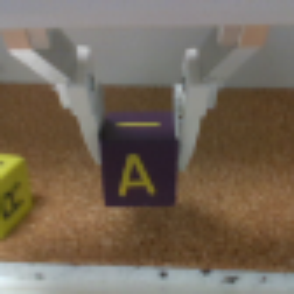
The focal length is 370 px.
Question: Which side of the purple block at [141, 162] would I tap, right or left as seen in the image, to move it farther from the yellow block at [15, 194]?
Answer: left

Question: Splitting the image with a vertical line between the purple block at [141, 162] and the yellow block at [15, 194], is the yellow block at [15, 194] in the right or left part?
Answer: left

